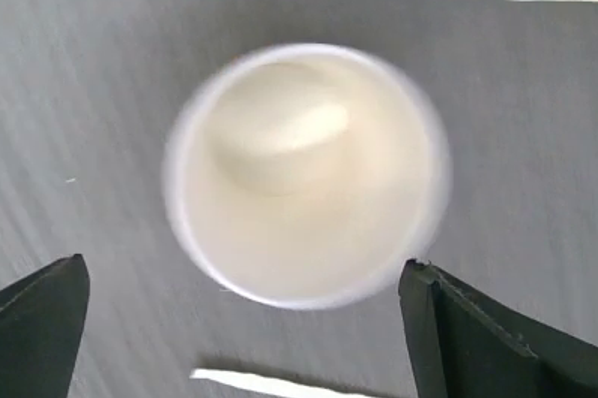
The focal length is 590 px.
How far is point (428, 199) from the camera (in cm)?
19.7
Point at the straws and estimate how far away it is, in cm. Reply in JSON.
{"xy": [308, 394], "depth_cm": 32.6}
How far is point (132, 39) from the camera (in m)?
0.26
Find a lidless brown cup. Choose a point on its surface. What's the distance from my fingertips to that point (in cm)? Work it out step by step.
Where the fingertips would meet: at (246, 276), depth ≈ 14.9 cm
Lidless brown cup: at (301, 177), depth ≈ 28.1 cm
Ahead = object depth − fingertip depth = 28.1 − 14.9 = 13.2 cm
Right of the fingertips ≈ 2.3 cm
Down from the fingertips ≈ -3.1 cm
Distance = √(ahead² + right² + down²) = √(13.2² + 2.3² + (-3.1)²) = 13.8 cm
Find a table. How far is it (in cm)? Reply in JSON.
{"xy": [2, 26], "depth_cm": 25.3}
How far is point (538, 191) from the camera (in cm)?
29.8
